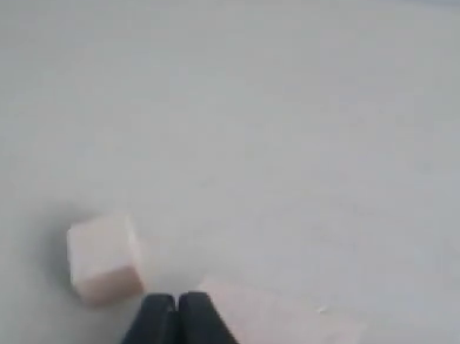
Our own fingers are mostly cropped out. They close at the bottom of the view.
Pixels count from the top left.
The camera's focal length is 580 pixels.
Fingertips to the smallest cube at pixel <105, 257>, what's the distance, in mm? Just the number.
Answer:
244
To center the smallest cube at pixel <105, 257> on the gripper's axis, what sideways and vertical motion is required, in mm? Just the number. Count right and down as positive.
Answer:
[-38, 100]
